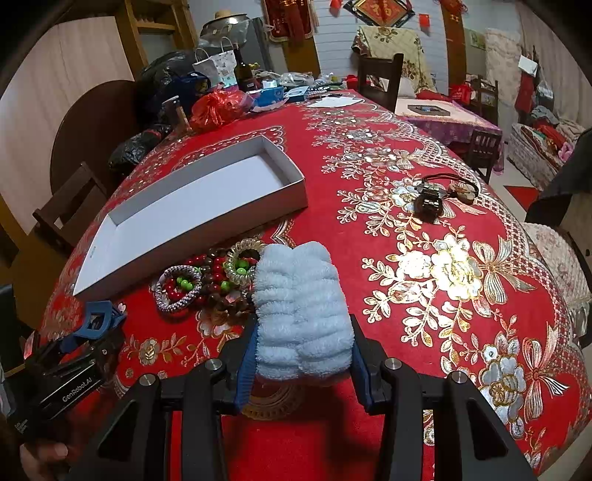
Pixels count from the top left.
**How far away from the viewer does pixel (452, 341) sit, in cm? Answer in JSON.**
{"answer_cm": 12.4}

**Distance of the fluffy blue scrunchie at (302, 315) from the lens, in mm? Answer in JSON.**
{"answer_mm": 102}

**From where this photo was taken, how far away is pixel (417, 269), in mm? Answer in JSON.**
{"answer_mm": 167}

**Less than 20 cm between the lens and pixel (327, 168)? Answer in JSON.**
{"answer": false}

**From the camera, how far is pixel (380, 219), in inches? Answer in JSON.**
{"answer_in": 8.3}

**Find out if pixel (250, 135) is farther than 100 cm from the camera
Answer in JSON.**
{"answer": false}

